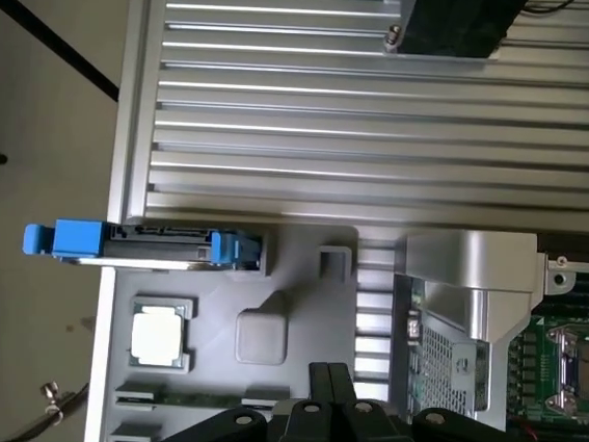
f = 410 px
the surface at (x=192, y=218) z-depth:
38.3 cm.
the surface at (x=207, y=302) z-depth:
37.0 cm.
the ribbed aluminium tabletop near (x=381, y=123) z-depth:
38.3 cm.
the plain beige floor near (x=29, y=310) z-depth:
123.6 cm.
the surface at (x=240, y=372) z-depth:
36.3 cm.
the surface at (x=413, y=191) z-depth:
37.7 cm.
